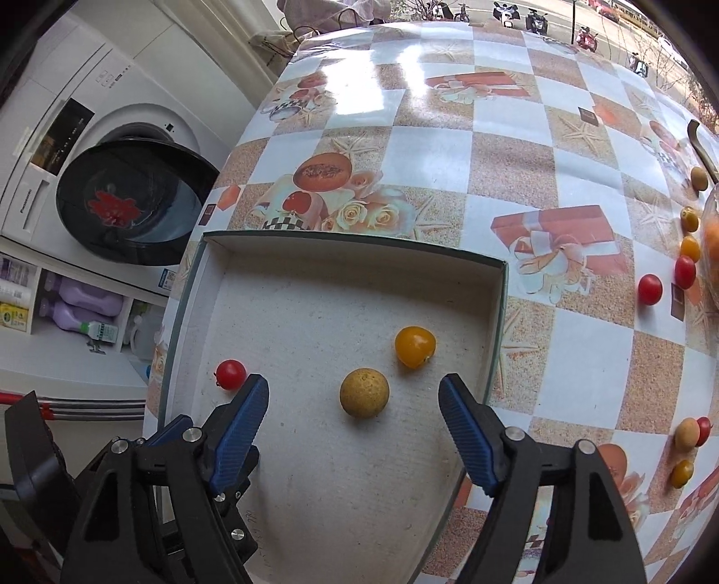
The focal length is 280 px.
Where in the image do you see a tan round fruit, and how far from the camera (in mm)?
[364, 392], 132 mm

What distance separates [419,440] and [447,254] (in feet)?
0.33

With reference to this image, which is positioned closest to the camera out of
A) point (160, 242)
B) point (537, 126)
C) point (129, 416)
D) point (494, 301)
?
point (494, 301)

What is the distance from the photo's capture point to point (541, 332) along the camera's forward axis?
0.427ft

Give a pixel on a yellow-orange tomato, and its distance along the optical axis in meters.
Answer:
[415, 346], 0.134 meters

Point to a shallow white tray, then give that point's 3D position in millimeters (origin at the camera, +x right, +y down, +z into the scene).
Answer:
(341, 245), at (-6, -35, 155)

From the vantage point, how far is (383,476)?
139 mm

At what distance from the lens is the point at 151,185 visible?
17.66 inches

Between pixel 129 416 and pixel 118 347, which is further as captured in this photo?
pixel 118 347

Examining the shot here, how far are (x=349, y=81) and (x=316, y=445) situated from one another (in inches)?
13.43

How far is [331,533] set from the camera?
0.451 ft

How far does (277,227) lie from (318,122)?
12.0cm

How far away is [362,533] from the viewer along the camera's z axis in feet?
0.43

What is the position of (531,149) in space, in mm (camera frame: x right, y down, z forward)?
(133, -117, 149)

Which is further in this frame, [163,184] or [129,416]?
[163,184]

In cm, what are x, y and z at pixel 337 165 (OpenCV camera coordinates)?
(-1.2, -11.5, 20.3)

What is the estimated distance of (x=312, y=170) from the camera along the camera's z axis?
0.21m

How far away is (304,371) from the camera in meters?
0.17

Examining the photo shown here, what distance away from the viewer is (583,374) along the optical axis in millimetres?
115

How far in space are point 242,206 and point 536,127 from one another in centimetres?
26.8
